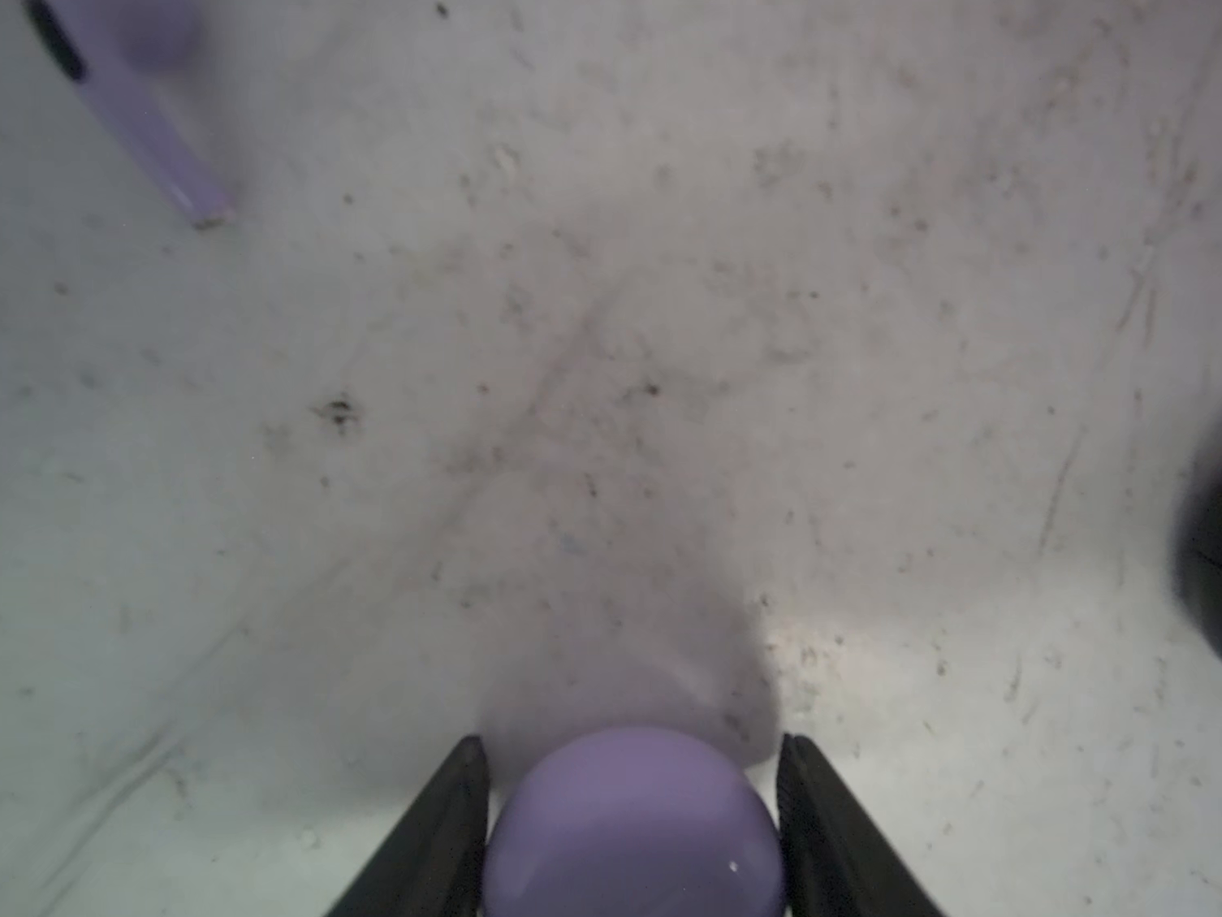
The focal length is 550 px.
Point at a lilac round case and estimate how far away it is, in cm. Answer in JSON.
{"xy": [632, 860], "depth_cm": 8.0}
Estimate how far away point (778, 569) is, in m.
0.10
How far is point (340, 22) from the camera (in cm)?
7.3
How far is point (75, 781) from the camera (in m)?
0.09
